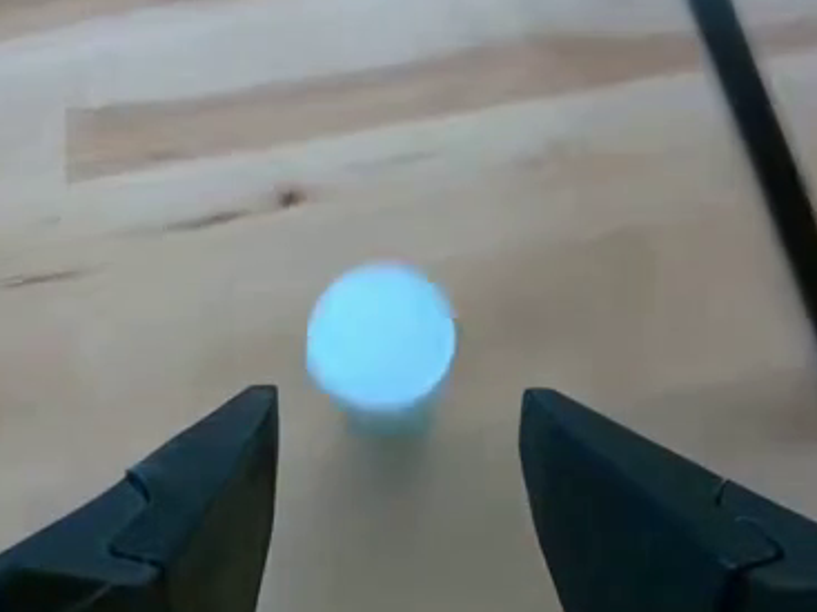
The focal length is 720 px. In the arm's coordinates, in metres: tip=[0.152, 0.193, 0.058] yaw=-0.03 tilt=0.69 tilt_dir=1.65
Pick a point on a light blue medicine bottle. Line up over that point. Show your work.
Light blue medicine bottle: pixel (379, 337)
Spot straight below the gripper: (416, 472)
Offset right in the image ~ -0.006 m
Offset up in the image ~ 0.022 m
Image right, in the arm's axes = (cos(yaw), sin(yaw)) = (cos(-0.03), sin(-0.03)) = (1.000, -0.030)
Image up, in the arm's axes = (-sin(yaw), cos(yaw)) = (0.030, 1.000)
Move = offset right * image right + offset up * image up = -0.006 * (1.000, -0.030) + 0.022 * (0.030, 1.000) = (-0.005, 0.022) m
New position = tip + move = (0.152, 0.193) + (-0.005, 0.022) = (0.147, 0.215) m
Length of the move = sqrt((-0.005)**2 + 0.022**2) = 0.023 m
Lined up to begin with (within 0.02 m)? 0.023 >= 0.02, so no
